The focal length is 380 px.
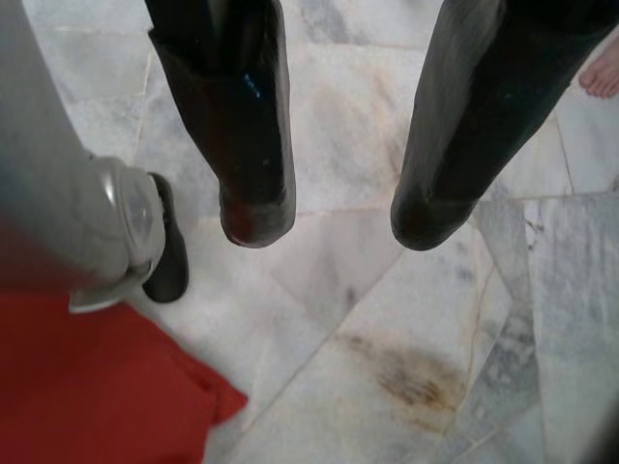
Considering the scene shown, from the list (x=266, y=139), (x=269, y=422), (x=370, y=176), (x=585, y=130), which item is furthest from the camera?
(x=585, y=130)

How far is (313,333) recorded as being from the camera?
1.979 feet

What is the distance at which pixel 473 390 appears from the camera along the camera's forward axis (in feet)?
2.16

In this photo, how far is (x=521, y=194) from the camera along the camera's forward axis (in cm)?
74.4

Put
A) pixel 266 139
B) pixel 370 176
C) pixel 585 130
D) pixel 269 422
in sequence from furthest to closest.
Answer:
pixel 585 130, pixel 370 176, pixel 269 422, pixel 266 139

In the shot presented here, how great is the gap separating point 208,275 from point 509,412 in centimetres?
57.4

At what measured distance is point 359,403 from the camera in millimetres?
606

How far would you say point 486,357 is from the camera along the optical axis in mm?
673

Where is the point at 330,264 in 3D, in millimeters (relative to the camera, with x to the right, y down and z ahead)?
(29, 46, 625)

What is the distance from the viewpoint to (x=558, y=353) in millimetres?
711

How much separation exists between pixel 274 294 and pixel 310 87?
0.36 m

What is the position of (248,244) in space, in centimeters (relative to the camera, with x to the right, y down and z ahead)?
(-1.6, 0.2, 9.4)

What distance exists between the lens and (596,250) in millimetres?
770

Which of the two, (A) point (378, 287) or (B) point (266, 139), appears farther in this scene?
(A) point (378, 287)

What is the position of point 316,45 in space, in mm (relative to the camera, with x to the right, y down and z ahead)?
(8, -339, 673)

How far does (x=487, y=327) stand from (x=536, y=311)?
113mm

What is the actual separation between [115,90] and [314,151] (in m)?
0.32

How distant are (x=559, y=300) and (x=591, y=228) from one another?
0.18 meters

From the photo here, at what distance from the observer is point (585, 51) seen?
51 millimetres

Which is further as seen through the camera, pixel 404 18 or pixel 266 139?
pixel 404 18

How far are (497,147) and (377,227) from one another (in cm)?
60.0

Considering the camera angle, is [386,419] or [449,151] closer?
[449,151]

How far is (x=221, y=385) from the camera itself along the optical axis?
0.52m
